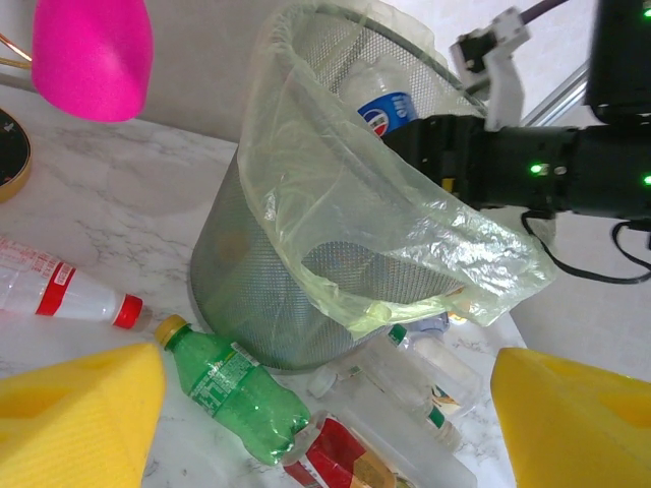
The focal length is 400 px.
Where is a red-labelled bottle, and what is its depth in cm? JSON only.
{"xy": [341, 463], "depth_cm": 34.7}
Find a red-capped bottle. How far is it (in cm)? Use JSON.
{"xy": [61, 295], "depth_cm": 32.4}
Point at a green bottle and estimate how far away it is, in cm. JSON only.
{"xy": [235, 390], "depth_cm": 34.0}
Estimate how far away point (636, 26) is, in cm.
20.2
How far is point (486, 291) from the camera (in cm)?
24.1
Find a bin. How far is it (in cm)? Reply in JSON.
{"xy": [306, 255], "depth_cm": 27.4}
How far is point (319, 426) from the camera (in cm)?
36.0
